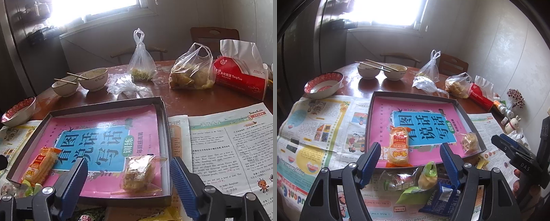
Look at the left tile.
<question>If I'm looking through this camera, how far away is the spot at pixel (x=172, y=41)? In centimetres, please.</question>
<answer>119.5 cm</answer>
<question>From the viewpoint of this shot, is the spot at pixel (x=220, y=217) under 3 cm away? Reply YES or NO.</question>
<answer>NO</answer>
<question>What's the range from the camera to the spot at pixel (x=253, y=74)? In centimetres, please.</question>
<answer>31.5 cm</answer>
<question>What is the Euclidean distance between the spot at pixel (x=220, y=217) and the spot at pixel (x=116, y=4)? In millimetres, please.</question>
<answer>1474 mm</answer>
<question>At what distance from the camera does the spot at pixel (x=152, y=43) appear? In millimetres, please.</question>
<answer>1224 mm</answer>
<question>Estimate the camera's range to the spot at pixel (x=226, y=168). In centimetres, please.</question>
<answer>19.8 cm</answer>
